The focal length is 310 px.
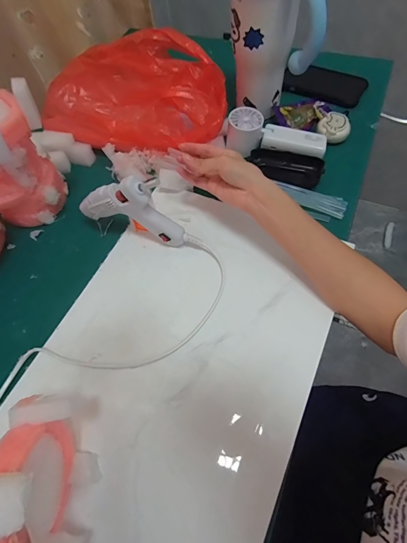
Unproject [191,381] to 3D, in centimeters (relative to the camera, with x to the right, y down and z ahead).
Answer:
(-1.3, 12.1, 33.8)

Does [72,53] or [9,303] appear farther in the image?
[72,53]

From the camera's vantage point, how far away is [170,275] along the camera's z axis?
0.407 meters

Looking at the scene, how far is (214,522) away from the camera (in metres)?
0.280

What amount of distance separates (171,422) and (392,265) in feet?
3.912

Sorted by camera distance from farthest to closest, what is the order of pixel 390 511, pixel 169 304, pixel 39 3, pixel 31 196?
pixel 39 3
pixel 31 196
pixel 169 304
pixel 390 511

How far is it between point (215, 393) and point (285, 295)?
0.458 ft

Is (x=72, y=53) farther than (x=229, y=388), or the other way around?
(x=72, y=53)

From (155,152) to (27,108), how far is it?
0.183 metres

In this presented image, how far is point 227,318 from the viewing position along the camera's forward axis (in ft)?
1.209

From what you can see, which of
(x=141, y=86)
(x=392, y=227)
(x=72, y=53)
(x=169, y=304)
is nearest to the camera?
(x=169, y=304)

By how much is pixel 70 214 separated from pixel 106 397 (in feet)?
0.930

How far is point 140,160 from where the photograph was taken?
1.607ft

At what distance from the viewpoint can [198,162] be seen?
368mm

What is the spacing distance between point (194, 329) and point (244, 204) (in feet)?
0.522

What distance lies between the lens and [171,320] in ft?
1.240

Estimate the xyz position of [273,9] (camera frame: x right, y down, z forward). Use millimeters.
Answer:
(91, -337, 395)

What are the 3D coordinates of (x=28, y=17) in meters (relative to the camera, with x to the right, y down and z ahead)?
(-0.340, -0.494, 0.597)

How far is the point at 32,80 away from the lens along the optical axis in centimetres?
67.6

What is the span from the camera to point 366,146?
1.608 ft

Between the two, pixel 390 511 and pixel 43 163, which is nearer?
pixel 390 511

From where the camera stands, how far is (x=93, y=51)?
19.66 inches

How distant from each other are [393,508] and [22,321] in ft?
1.438
